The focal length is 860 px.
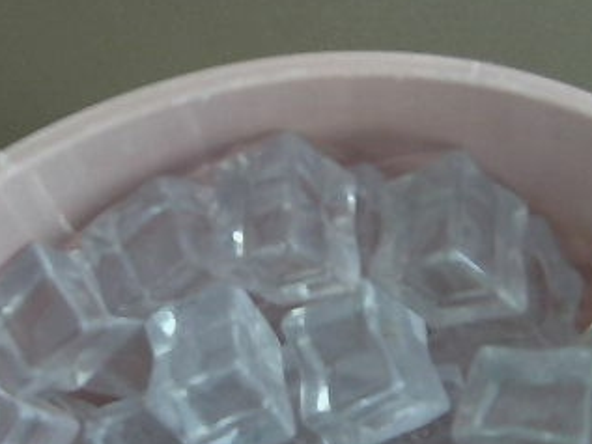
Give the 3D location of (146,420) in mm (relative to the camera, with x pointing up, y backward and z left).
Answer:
(-37, -162, 28)

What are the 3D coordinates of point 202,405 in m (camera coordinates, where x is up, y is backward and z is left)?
(-0.034, -0.160, 0.017)

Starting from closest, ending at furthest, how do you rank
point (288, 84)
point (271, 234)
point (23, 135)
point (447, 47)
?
point (288, 84)
point (271, 234)
point (23, 135)
point (447, 47)

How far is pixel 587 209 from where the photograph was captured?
0.159m

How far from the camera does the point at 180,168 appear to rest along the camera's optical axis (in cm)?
15.6

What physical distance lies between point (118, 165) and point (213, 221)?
0.025 metres

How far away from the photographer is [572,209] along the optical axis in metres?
0.160

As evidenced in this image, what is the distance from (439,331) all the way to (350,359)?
1.7 centimetres

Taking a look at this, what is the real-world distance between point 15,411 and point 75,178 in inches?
2.11

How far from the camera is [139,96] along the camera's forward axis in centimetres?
11.6

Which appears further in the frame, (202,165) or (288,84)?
(202,165)

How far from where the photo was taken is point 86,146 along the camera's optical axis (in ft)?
0.387

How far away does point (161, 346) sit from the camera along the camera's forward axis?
159mm

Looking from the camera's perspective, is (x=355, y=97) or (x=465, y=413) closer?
(x=355, y=97)

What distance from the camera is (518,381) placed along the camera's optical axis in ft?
0.550

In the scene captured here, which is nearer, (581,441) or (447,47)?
(581,441)

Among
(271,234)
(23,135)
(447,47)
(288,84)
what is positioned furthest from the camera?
(447,47)

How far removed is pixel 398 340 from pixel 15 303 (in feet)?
0.232

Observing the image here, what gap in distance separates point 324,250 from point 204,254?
0.86 inches

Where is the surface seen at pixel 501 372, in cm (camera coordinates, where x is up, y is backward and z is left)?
(-2.8, -16.7, -3.8)

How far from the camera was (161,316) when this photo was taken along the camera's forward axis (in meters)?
0.158

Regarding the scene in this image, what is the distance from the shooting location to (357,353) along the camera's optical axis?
0.164 meters
